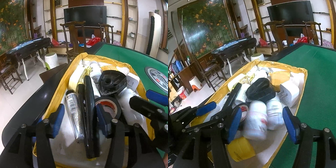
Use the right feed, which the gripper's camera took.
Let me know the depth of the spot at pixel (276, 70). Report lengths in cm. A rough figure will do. 25 centimetres
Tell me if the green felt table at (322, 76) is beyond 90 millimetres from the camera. yes
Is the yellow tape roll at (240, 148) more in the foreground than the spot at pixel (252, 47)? yes
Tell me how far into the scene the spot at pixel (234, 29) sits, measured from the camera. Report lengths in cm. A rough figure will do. 271 centimetres
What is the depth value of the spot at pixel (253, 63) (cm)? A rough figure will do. 28 centimetres
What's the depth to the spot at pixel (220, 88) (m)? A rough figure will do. 0.21 metres
